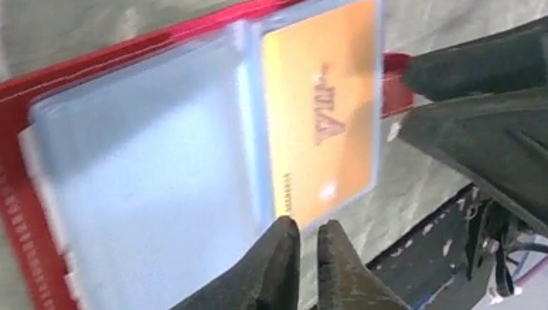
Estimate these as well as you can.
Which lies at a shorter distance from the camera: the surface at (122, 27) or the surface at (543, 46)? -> the surface at (122, 27)
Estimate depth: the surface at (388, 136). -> about 29.2 cm
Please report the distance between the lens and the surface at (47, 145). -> about 16.4 cm
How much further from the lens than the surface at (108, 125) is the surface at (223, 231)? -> about 3.8 cm
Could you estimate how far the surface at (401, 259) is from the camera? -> about 34.9 cm
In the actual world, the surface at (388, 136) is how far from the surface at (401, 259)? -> about 9.2 cm
